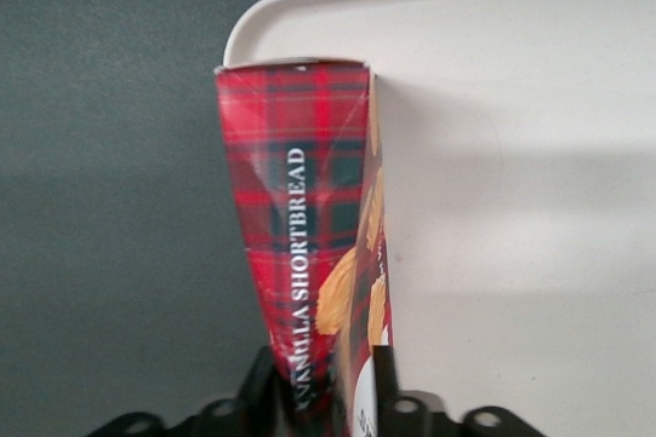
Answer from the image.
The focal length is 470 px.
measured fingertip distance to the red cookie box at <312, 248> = 6 cm
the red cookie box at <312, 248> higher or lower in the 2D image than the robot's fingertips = higher
